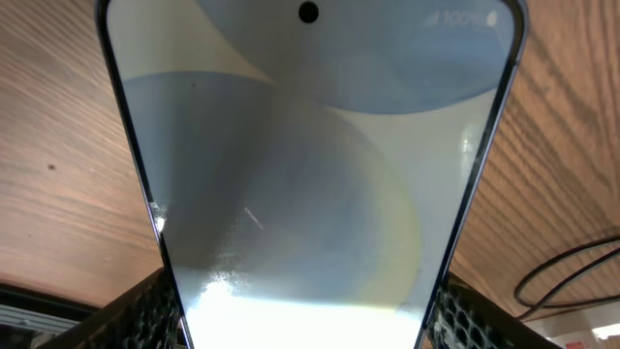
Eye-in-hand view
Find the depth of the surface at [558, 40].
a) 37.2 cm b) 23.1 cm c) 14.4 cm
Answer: c
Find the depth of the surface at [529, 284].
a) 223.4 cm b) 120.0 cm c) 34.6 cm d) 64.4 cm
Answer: c
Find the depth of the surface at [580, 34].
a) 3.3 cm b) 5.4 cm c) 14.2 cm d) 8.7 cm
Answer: c
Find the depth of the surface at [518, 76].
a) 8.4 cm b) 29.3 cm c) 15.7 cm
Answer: c
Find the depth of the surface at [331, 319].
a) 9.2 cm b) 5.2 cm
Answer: a
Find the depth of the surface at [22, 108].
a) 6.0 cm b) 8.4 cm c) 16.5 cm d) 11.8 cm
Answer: c
